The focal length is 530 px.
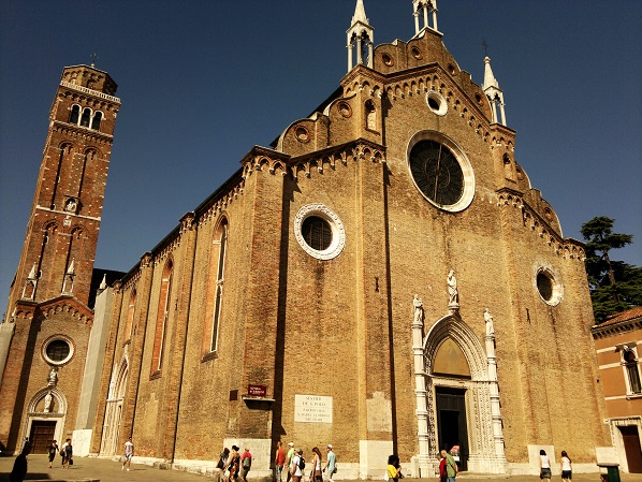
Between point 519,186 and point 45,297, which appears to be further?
point 45,297

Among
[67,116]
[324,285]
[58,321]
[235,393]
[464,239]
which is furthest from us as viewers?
[67,116]

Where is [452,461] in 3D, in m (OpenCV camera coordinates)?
(3.16, 5.29, 12.66)

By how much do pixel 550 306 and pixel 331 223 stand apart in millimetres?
11302

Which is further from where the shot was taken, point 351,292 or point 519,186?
point 519,186

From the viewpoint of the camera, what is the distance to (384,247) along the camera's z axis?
1878 cm

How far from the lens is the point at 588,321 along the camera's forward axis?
2407 centimetres

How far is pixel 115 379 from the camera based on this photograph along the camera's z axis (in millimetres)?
30103

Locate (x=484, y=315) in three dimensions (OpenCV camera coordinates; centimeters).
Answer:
(652, 295, 2097)

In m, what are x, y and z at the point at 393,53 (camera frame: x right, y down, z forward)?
(3.12, -8.09, 22.69)

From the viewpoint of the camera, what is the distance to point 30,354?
112 feet

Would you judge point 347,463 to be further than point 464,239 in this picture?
No

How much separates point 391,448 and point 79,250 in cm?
3320

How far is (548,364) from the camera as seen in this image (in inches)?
858

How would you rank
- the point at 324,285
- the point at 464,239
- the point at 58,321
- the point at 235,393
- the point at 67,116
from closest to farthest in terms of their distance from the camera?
1. the point at 235,393
2. the point at 324,285
3. the point at 464,239
4. the point at 58,321
5. the point at 67,116

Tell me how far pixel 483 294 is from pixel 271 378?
410 inches

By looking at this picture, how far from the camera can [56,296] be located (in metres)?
38.3

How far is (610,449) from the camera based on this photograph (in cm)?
2168

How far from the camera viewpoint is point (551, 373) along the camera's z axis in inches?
856

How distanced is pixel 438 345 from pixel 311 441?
6450 millimetres

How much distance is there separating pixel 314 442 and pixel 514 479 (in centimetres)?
754

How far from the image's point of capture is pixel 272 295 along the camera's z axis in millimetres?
15947

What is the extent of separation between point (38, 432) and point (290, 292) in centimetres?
2620
